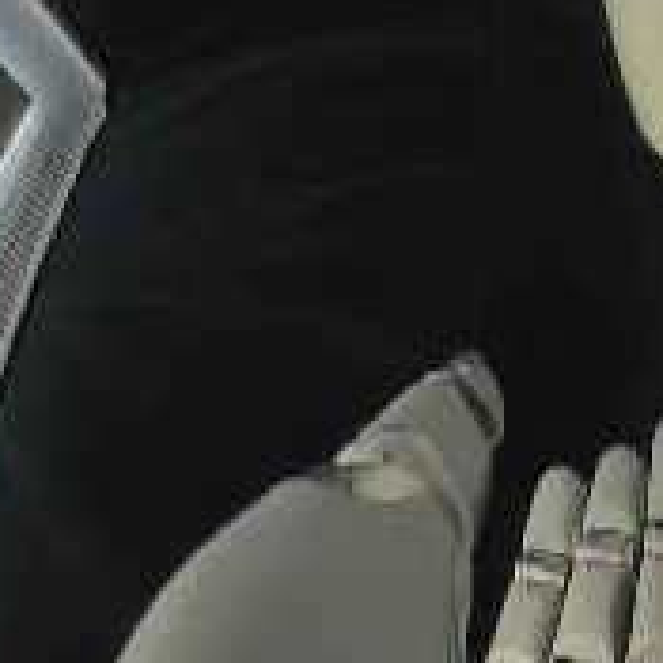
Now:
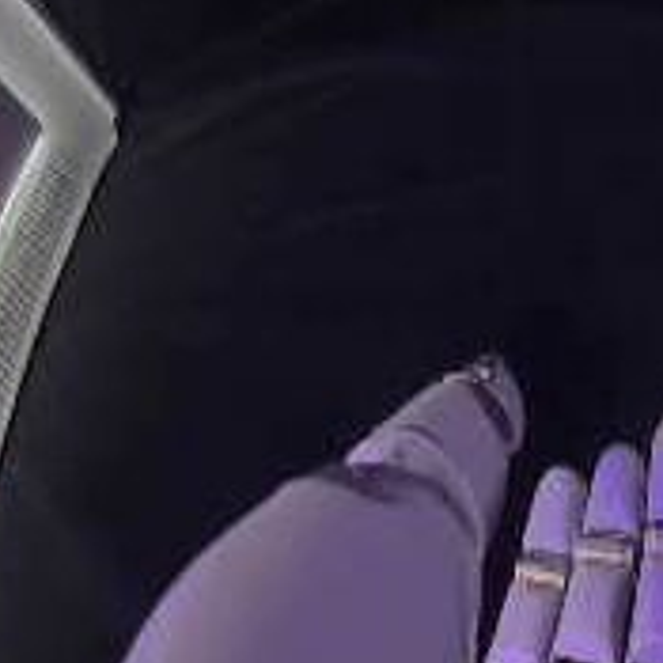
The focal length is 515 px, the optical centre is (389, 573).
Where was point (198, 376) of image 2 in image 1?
[189, 348]
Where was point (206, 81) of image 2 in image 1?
[198, 55]
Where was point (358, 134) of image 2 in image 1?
[349, 112]
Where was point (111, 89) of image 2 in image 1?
[101, 61]
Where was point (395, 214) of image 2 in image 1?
[386, 191]
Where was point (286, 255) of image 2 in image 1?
[277, 230]
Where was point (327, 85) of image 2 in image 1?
[320, 62]
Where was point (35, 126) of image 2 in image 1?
[25, 98]
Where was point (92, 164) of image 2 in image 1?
[82, 136]
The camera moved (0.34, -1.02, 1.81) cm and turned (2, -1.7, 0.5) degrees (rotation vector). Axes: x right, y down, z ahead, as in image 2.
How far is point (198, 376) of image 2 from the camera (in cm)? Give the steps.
In image 1: (189, 348)
Lens distortion: too large to triangulate
Depth by eye ≈ 78.5 cm
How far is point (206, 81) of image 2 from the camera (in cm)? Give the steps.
In image 1: (198, 55)
Lens distortion: too large to triangulate
Depth by eye ≈ 107.8 cm
